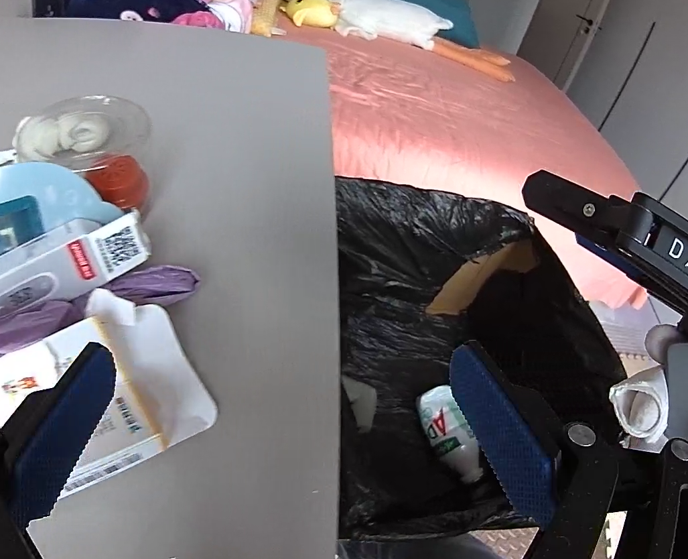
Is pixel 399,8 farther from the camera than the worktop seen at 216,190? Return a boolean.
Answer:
True
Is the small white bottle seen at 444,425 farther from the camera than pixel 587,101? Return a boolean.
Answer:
False
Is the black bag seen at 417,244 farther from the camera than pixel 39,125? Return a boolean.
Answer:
True
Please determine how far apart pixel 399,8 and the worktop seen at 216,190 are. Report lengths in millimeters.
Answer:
1654 millimeters
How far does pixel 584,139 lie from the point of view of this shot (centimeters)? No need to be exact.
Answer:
149 centimeters
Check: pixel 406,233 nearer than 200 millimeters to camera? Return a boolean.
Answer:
False
